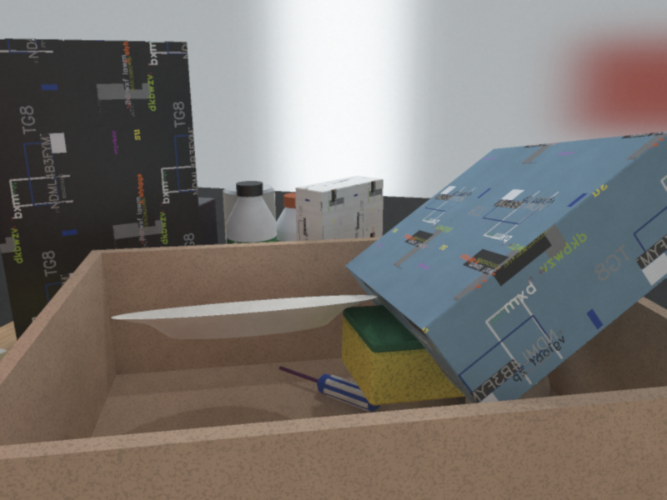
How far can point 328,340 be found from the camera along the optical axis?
565 millimetres

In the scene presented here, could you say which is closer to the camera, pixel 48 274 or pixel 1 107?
pixel 1 107

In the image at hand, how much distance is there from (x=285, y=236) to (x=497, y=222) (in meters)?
0.38

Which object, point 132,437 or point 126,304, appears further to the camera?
point 126,304

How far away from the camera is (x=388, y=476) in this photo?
268 mm

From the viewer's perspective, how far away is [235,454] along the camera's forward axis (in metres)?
0.25

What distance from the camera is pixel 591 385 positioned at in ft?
1.49

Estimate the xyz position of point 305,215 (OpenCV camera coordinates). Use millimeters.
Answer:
(-26, -33, 557)

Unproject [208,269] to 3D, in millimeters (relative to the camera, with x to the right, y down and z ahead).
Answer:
(-112, 17, 527)

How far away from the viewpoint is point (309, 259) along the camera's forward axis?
1.767 ft

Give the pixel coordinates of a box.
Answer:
(525, 258)

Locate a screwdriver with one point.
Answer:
[338,389]

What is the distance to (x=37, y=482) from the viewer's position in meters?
0.24

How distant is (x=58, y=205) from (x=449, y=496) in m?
0.45

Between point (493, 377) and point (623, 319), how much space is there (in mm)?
163

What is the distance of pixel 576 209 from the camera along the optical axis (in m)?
0.30

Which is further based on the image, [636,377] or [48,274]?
[48,274]

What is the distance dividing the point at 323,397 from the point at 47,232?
0.991 ft

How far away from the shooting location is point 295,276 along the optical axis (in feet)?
1.77

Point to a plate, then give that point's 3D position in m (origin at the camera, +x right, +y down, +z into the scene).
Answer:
(245, 320), at (-0.051, 0.041, 0.340)
